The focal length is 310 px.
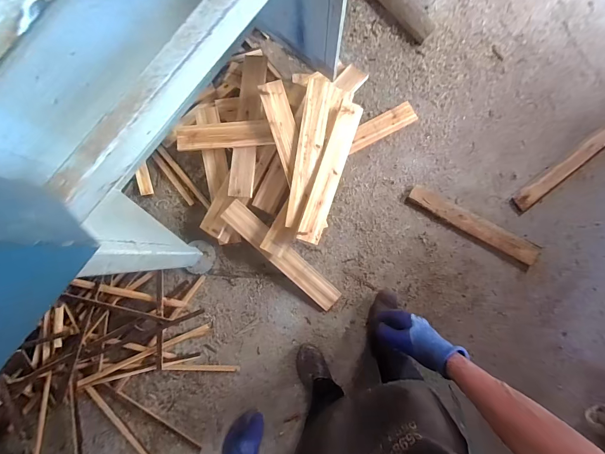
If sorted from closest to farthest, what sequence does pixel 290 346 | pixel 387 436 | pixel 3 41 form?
pixel 3 41, pixel 387 436, pixel 290 346

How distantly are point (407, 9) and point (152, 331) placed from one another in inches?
60.10

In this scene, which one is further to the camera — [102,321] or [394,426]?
[102,321]

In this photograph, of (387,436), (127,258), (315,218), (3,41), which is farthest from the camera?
(315,218)

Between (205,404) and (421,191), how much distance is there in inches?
42.88

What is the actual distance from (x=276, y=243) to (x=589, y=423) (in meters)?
1.18

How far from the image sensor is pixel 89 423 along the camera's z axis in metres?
1.06

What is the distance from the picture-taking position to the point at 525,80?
1187 millimetres

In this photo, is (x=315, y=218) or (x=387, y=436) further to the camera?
(x=315, y=218)

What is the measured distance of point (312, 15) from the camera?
2.811 feet

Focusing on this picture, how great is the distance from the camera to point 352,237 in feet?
3.79

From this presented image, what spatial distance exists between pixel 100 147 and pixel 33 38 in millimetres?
387

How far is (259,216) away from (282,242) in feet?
0.42

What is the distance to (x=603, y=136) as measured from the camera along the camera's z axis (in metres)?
1.14

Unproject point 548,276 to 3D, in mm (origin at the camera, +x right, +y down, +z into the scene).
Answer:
(893, 181, 1115)

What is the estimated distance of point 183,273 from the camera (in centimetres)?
114.2

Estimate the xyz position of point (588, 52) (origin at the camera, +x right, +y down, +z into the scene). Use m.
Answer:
(1.146, -0.699, 1.215)

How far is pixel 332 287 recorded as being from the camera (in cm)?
111.5

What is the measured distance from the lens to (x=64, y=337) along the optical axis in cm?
103.9

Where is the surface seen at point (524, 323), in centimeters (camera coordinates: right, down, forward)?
(79.4, 34.5, 110.4)

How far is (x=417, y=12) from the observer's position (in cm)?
117.8

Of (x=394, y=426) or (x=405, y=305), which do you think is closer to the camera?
(x=394, y=426)

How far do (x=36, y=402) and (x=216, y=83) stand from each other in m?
1.24
